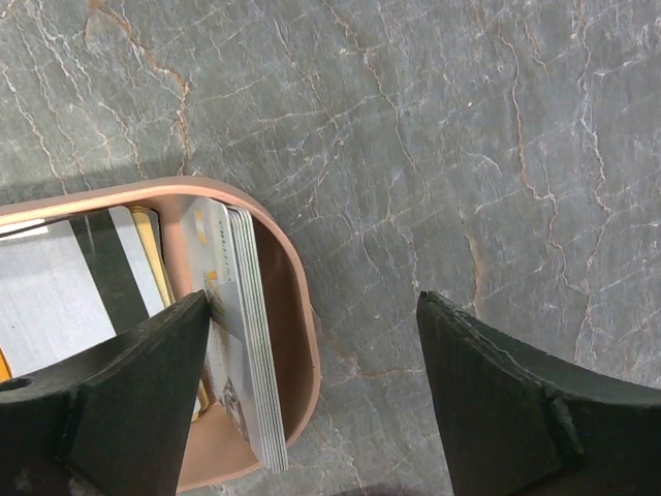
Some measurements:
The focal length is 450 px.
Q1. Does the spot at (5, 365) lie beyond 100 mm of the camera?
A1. yes

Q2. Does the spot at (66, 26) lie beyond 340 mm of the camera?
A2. no

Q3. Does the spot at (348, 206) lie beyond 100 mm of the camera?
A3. yes

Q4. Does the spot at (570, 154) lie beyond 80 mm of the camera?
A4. yes

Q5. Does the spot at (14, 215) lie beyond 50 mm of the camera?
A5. yes

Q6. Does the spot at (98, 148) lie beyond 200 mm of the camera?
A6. no

